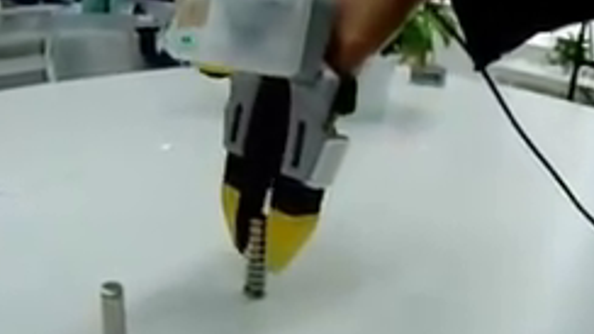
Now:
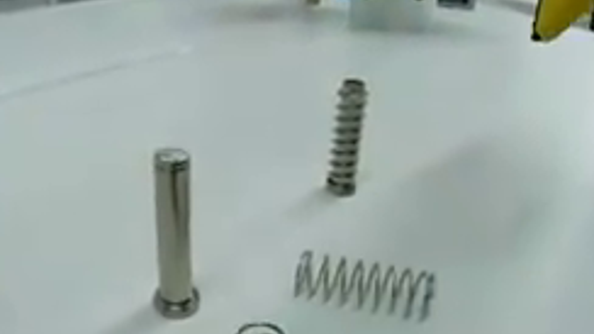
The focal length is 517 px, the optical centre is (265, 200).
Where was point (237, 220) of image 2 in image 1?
[172, 317]
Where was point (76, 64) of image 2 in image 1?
[63, 160]
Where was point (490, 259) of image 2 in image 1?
out of view
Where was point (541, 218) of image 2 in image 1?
[422, 314]
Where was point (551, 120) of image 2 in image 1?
[474, 215]
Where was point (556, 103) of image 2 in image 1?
[487, 195]
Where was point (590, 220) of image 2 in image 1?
[469, 315]
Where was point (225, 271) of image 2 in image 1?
out of view
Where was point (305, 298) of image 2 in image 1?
out of view
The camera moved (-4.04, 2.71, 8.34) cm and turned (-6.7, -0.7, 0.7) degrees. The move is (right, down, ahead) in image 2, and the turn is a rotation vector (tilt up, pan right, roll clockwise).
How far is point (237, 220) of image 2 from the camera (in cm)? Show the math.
Match in image 1: (172, 317)
Lens distortion: small
With the camera's turn undone = (172, 317) rotated by (6.7, 0.7, -0.7) degrees = (181, 256)
Parallax in x = 181 - 237 = -56 px
Pixels from centre = 181 - 265 = -84 px
Depth = (focal length × move right - pixels from centre × move ahead) / parallax = (517 × (-4.04) - (-84) × 8.34) / (-56) = (-2088.68 - (-700.56)) / (-56) = -1388.12 / (-56) = 24.8 cm
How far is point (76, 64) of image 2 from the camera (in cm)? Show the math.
Match in image 1: (63, 160)
Lens distortion: too large to triangulate
Estimated depth ≈ 50.6 cm
